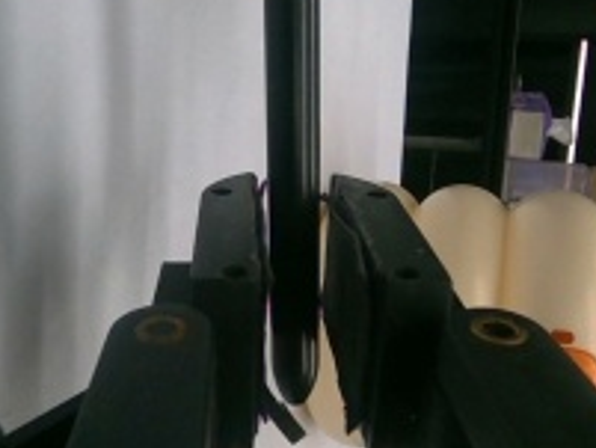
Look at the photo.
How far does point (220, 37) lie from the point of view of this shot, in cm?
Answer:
around 15.0 centimeters
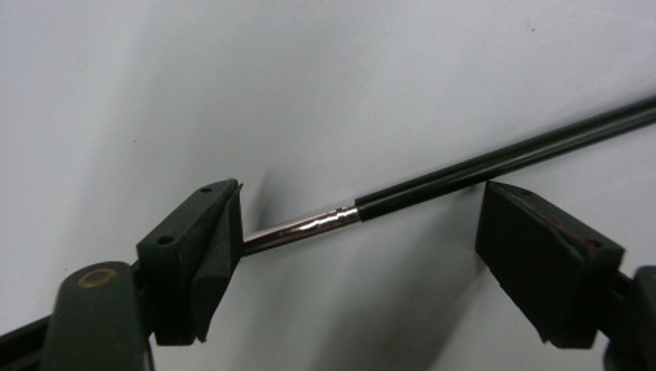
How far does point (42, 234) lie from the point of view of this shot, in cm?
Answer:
around 11.8 centimeters
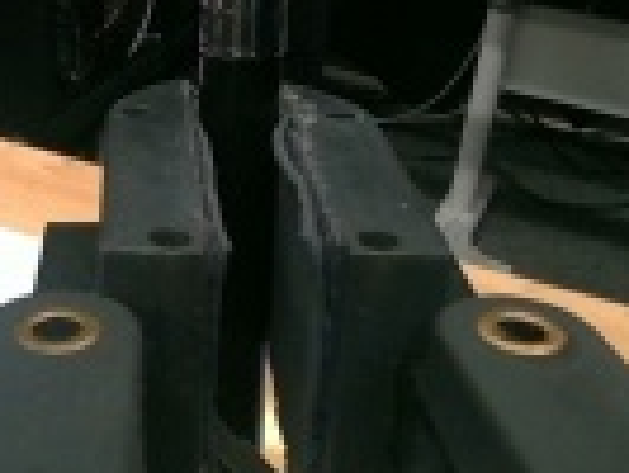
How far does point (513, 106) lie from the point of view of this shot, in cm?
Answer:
around 208.1 centimeters
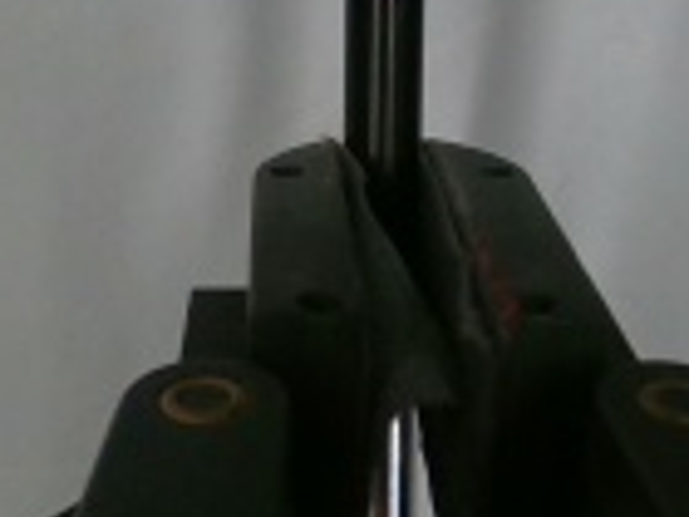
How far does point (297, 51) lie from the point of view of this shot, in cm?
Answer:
around 13.9 centimeters
